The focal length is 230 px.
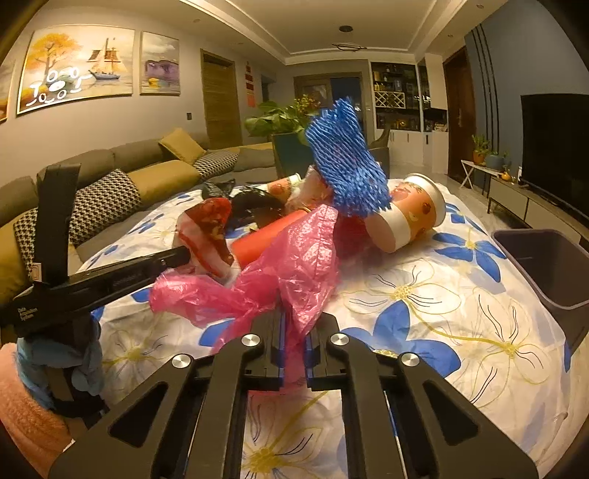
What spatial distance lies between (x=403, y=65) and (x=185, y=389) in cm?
531.6

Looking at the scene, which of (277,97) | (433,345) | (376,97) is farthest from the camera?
(277,97)

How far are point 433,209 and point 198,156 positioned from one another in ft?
6.878

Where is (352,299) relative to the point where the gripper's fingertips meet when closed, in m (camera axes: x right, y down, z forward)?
(0.042, 0.005, 0.031)

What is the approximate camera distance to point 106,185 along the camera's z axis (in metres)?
1.018

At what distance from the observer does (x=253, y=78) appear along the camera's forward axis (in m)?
3.338

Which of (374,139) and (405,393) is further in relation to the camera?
(374,139)

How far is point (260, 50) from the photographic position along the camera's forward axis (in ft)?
9.360

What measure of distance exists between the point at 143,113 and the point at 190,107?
734 mm

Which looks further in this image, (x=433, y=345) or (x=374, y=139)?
(x=374, y=139)

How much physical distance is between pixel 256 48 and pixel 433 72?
10.297 feet

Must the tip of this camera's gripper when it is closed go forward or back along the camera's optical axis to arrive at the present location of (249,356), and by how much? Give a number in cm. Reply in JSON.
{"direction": "back", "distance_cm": 5.9}

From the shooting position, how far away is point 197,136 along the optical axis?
2.078m

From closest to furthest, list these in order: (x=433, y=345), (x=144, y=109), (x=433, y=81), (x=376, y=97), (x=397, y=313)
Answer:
(x=433, y=345) < (x=397, y=313) < (x=144, y=109) < (x=433, y=81) < (x=376, y=97)

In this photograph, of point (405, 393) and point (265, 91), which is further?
point (265, 91)

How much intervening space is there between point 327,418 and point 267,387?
5.6 centimetres

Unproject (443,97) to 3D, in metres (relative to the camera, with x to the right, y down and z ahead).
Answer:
(2.712, -2.601, 2.807)

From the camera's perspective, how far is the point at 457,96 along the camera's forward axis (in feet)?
7.920

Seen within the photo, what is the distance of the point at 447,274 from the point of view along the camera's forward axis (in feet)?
0.532

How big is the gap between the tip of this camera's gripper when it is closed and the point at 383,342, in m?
0.059

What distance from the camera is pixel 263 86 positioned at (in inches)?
155.98

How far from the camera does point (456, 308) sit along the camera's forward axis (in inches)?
4.82

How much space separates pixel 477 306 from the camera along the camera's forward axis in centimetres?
11.9

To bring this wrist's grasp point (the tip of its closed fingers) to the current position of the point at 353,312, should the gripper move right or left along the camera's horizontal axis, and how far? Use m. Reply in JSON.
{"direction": "right", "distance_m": 0.040}

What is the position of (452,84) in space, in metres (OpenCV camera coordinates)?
(2.697, -2.656, 2.418)

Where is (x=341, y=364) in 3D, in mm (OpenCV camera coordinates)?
(17, 42, 70)
